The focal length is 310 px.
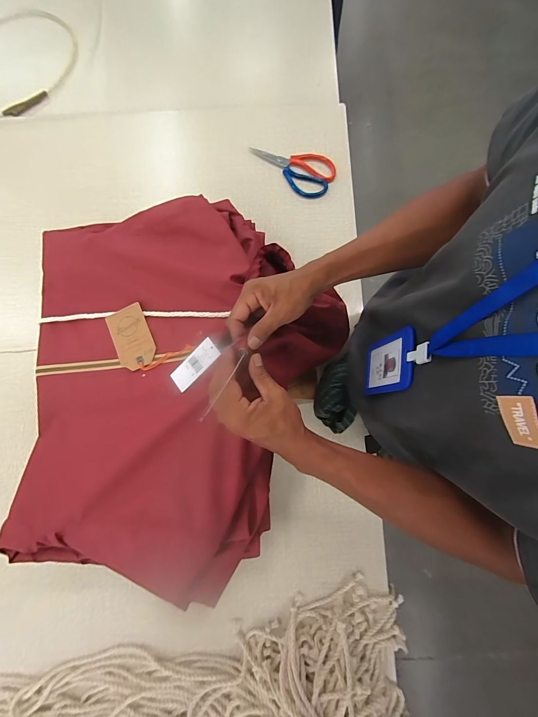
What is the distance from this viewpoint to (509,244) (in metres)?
0.203

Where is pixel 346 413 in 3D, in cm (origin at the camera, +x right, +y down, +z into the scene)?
(12.5, 8.9, 50.0)

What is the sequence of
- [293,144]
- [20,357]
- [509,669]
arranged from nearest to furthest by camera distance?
[20,357]
[293,144]
[509,669]

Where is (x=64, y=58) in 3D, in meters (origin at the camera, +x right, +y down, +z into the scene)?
(-0.542, -0.795, 0.815)

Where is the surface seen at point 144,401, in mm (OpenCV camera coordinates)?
(-178, 62, 441)

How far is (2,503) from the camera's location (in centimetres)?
55.9

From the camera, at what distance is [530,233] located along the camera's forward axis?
0.627 ft

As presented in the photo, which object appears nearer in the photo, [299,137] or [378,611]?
[378,611]

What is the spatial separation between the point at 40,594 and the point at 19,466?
0.220 m

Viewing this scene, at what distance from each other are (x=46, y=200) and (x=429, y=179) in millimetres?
1900

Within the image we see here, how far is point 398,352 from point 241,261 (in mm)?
259

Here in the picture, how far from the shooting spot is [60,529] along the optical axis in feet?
1.292

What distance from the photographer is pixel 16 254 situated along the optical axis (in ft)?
2.119

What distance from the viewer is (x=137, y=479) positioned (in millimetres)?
399

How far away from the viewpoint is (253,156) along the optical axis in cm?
68.8

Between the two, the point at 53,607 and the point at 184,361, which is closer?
the point at 184,361

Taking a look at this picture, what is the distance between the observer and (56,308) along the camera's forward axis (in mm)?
489

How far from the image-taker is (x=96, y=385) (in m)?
0.462

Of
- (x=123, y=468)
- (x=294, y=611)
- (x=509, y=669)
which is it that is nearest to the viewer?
(x=123, y=468)

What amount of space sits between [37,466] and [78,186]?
0.579m

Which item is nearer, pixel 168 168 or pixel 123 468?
pixel 123 468

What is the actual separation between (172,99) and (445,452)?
88.1 centimetres

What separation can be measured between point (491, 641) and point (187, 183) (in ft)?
6.314
